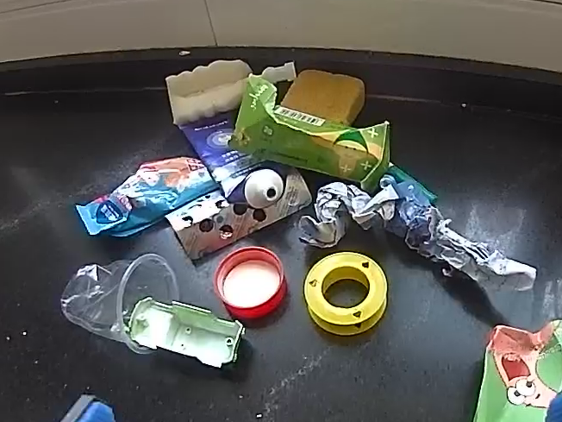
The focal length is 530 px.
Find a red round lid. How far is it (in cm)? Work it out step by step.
Pixel: (250, 280)
Edge pixels: (222, 301), (279, 263)
Size in pixels = √((279 − 222)² + (301 − 263)²) = 69 px
Physical size ≈ 5.0 cm
Depth = focal length × physical size / size in pixels = 530 × 5.0 / 69 = 38.4 cm
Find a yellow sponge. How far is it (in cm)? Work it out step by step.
Pixel: (331, 97)
Edge pixels: (290, 86), (363, 104)
Size in pixels = √((363 − 290)² + (104 − 86)²) = 75 px
Physical size ≈ 6.8 cm
Depth = focal length × physical size / size in pixels = 530 × 6.8 / 75 = 48.1 cm
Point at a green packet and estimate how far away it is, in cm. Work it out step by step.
Pixel: (302, 140)
Edge pixels: (239, 110), (389, 157)
Size in pixels = √((389 − 239)² + (157 − 110)²) = 157 px
Physical size ≈ 12.1 cm
Depth = focal length × physical size / size in pixels = 530 × 12.1 / 157 = 40.8 cm
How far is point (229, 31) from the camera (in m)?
0.474
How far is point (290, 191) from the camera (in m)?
0.415
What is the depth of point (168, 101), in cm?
51.4
